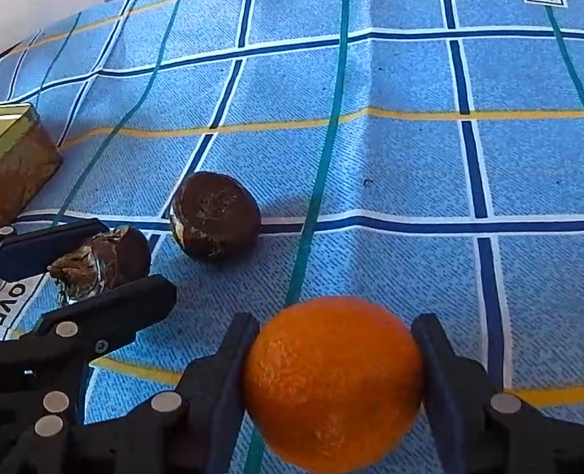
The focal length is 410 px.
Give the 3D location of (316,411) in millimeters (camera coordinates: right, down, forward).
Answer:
(5, 38, 83)

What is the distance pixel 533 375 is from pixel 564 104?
16.5 centimetres

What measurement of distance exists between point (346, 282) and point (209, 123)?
0.16 metres

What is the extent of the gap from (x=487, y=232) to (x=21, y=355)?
0.17 meters

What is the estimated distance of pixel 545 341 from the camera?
12.2 centimetres

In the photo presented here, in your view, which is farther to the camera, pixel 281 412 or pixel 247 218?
pixel 247 218

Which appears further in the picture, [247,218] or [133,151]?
[133,151]

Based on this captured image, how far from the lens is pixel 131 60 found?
1.052 feet

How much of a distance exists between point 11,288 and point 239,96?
189 millimetres

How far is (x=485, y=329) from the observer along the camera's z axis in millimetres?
132

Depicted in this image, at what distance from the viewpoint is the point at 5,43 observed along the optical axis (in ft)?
6.00

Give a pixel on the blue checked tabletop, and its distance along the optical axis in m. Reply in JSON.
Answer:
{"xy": [527, 172], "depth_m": 0.173}

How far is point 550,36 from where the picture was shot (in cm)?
21.4

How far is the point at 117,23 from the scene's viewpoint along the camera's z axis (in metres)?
0.35

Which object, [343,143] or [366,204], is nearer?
[366,204]

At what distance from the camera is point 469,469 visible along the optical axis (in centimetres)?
5.9

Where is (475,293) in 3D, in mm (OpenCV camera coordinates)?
(68, 22, 142)

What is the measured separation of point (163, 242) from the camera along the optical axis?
0.20 meters
